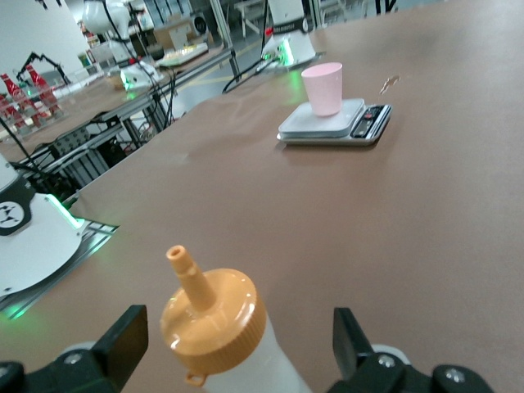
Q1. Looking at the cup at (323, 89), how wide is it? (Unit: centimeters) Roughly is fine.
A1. About 6 centimeters.

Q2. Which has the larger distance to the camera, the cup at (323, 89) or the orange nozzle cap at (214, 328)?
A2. The cup.

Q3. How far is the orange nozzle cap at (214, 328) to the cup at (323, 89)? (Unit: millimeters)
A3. About 525 millimeters.

